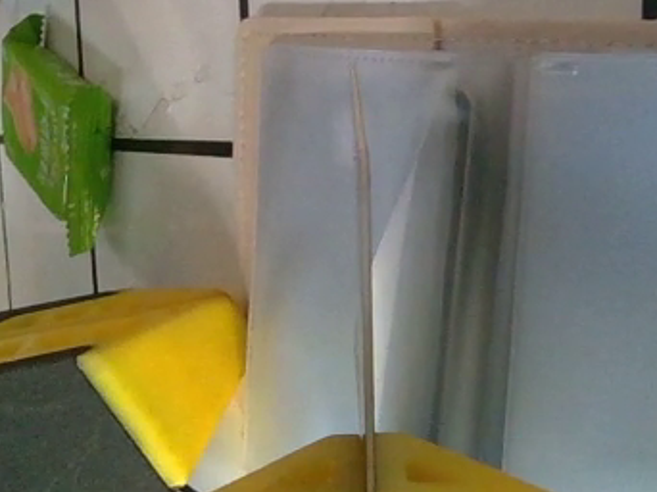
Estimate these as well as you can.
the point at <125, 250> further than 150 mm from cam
yes
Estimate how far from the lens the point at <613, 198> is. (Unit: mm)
97
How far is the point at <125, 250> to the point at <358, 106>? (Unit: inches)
5.3
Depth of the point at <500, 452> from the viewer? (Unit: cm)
11.9
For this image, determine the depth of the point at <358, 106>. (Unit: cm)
12.7
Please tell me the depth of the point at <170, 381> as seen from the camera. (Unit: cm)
15.8
